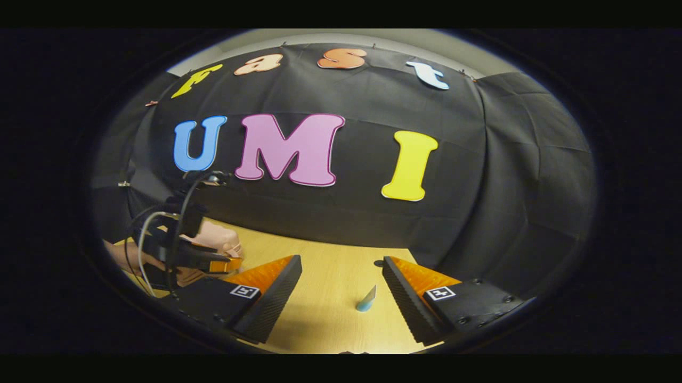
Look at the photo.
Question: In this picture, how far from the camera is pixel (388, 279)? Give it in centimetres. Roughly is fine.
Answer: 12cm

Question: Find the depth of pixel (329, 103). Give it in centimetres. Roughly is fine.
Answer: 41cm

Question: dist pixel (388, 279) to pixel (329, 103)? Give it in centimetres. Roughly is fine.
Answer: 53cm

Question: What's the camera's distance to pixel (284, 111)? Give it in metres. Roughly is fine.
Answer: 0.41m

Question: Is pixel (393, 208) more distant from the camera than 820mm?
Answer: No

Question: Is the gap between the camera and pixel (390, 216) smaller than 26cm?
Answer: No

